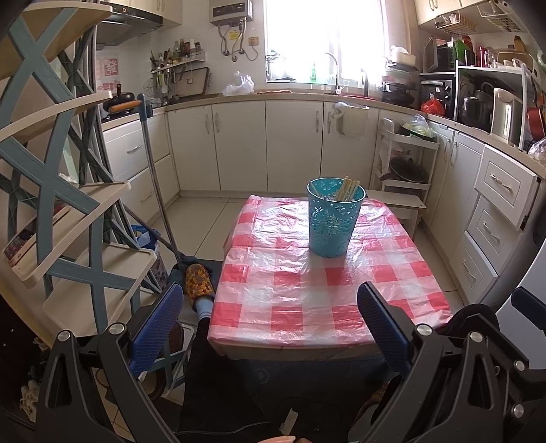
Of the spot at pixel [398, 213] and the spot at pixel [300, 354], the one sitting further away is the spot at pixel [398, 213].
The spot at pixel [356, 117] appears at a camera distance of one hundred nine centimetres.
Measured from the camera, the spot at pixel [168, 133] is one hundred forty-one centimetres away.
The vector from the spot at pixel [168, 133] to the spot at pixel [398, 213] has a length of one hundred sixty-eight centimetres.
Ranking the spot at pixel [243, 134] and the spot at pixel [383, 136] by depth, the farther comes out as the spot at pixel [243, 134].
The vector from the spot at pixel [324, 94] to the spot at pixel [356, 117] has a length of twenty-five centimetres.
